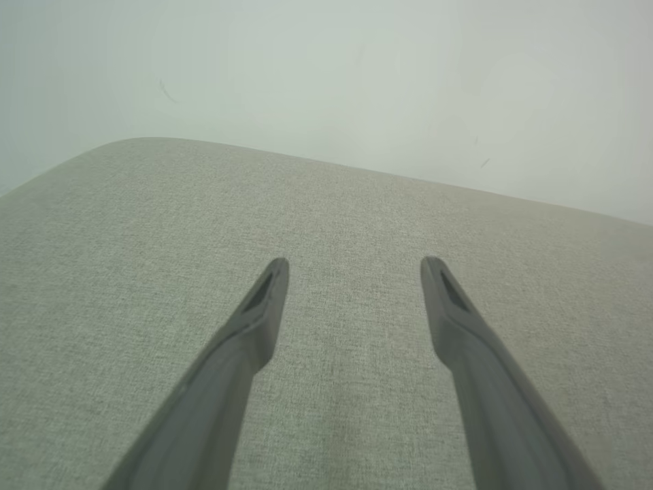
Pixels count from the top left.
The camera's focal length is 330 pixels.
Check which of the spot at pixel x=643, y=26 and the spot at pixel x=496, y=287 is farther from the camera.
A. the spot at pixel x=643, y=26
B. the spot at pixel x=496, y=287
Answer: A. the spot at pixel x=643, y=26
I need to know if the spot at pixel x=196, y=23 is closer than 0.8 m to the camera.
A. No
B. Yes
Answer: B. Yes
i need the depth for the spot at pixel x=135, y=381
A. 0.177 m
B. 0.081 m
C. 0.055 m
D. 0.120 m
Answer: A. 0.177 m
